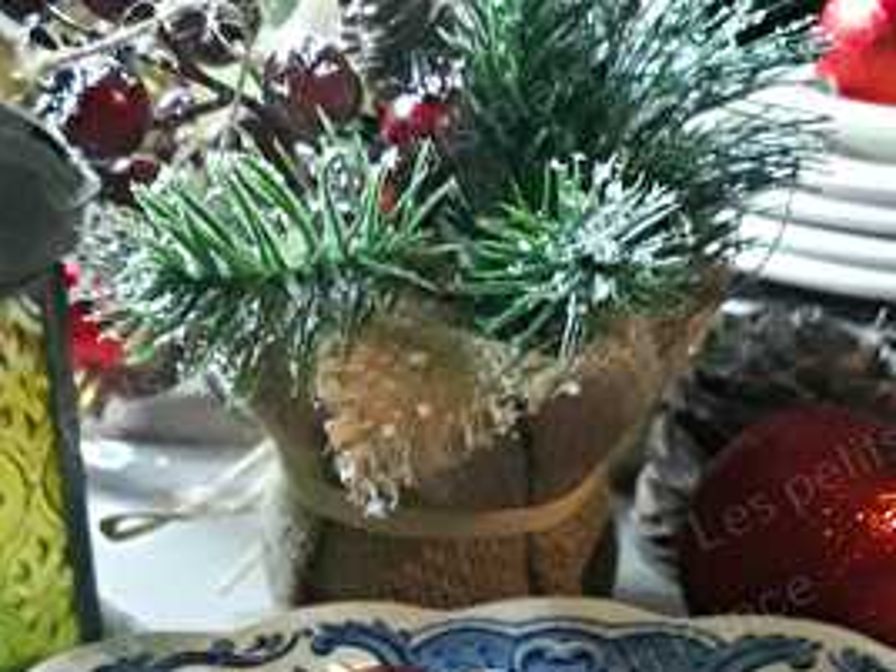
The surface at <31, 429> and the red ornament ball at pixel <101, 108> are 6.0 cm apart.
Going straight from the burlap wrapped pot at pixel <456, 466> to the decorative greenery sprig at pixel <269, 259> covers 6.0 cm.
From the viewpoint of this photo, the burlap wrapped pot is 58.3 cm away.
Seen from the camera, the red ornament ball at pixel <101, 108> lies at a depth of 56.3 cm.
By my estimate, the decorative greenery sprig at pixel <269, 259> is 54.5 cm from the camera.
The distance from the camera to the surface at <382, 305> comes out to 55.5 cm.
